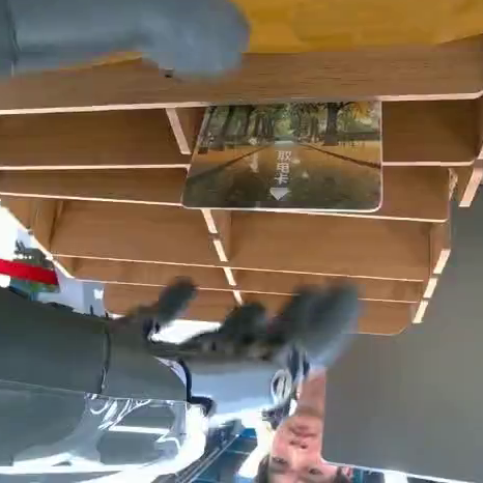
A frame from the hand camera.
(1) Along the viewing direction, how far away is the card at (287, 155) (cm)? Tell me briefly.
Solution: Looking through the camera, the card at (287, 155) is about 12.7 cm away.
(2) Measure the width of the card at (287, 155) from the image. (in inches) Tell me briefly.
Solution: The real-world width of the card at (287, 155) is close to 2.1 in.
